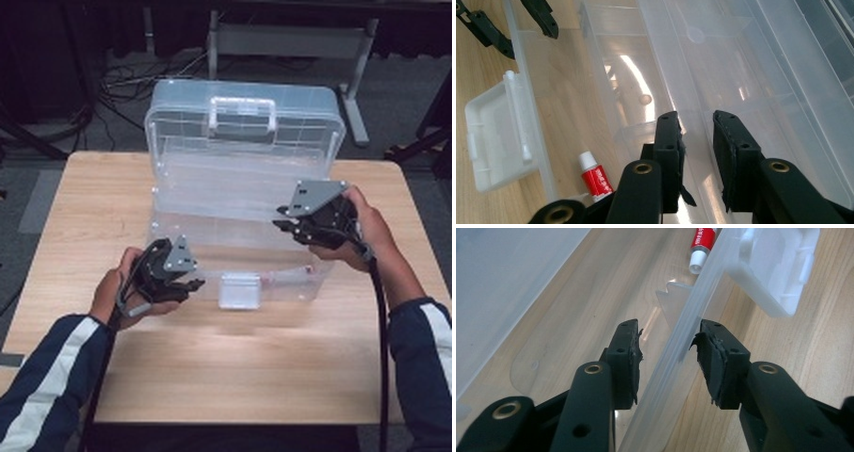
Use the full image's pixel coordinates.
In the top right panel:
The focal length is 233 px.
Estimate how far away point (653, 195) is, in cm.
6.1
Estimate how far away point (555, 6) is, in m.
0.304
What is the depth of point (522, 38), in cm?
16.7
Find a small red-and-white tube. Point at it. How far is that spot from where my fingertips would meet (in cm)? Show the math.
Where the fingertips would meet: at (694, 127), depth ≈ 11.2 cm
Small red-and-white tube: at (593, 177), depth ≈ 22.1 cm
Ahead = object depth - fingertip depth = 22.1 - 11.2 = 10.9 cm
Right of the fingertips ≈ -8.7 cm
Down from the fingertips ≈ 5.4 cm
Straight-line distance = sqrt(ahead^2 + right^2 + down^2) = sqrt(10.9^2 + (-8.7)^2 + 5.4^2) = 15.0 cm
